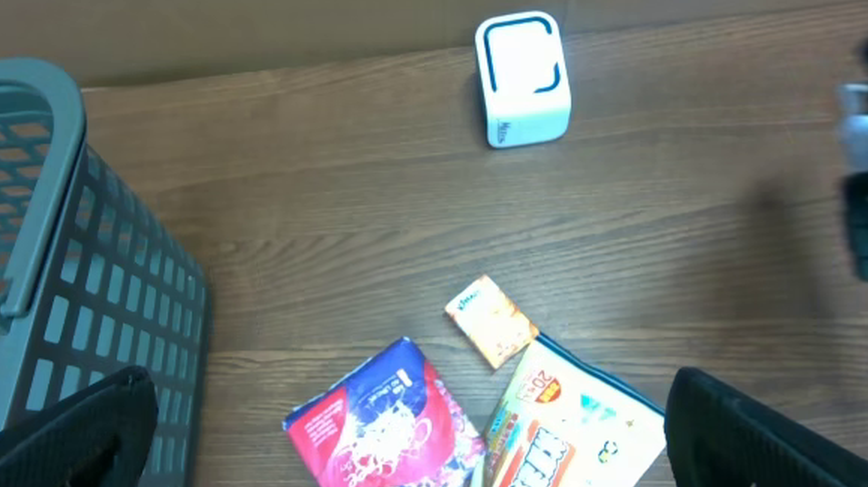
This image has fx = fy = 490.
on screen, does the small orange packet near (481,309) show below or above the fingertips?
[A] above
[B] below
A
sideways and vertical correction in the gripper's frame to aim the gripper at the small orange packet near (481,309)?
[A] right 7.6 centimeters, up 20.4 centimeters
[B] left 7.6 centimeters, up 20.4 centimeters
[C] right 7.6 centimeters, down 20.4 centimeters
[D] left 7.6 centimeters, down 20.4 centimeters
C
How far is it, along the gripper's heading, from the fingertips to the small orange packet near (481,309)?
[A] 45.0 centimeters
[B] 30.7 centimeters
B
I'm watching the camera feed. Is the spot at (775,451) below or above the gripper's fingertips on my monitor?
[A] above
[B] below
B
